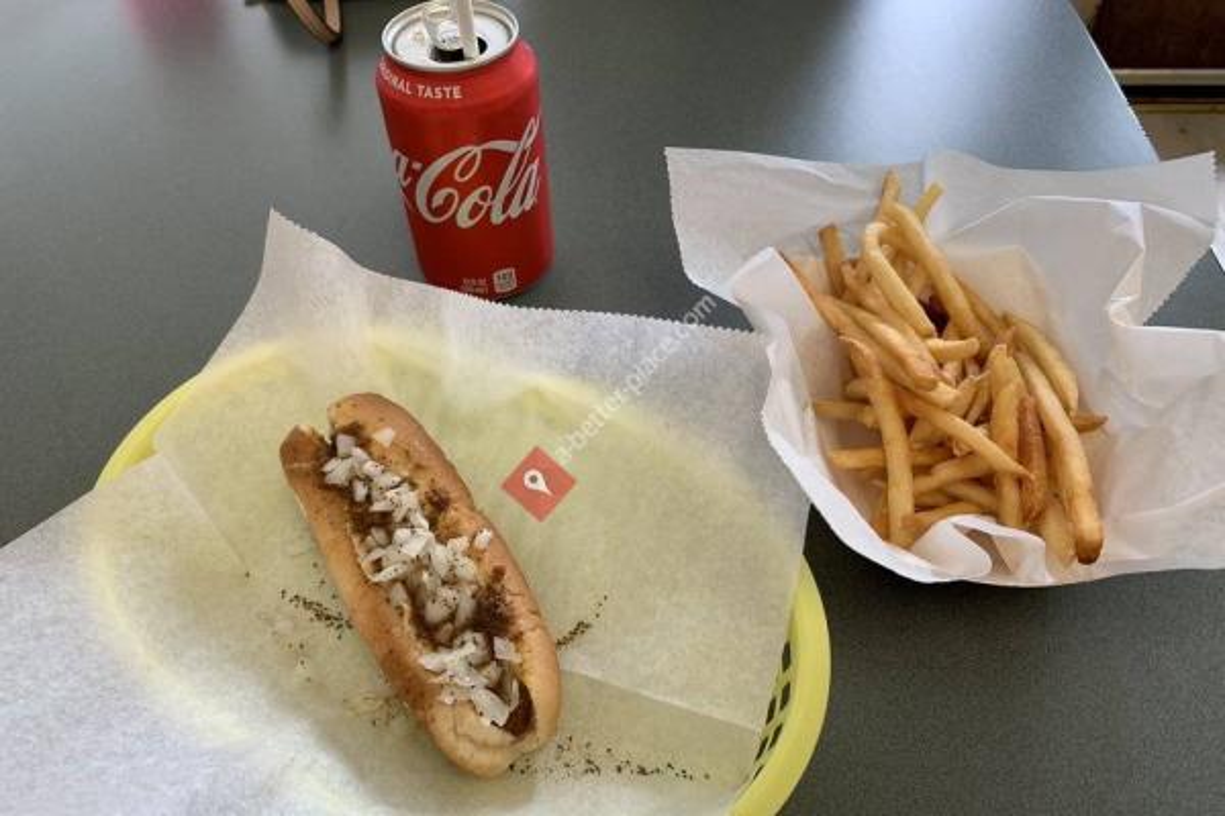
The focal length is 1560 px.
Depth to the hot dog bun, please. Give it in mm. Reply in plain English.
555 millimeters, roughly.

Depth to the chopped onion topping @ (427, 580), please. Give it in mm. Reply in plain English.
555 millimeters, roughly.

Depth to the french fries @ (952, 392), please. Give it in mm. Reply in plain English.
553 millimeters, roughly.

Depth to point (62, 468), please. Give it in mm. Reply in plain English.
607 millimeters, roughly.

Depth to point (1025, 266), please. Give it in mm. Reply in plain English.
620 millimeters, roughly.

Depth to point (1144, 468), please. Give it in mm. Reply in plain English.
566 millimeters, roughly.

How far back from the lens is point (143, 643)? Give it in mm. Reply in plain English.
About 533 millimeters.

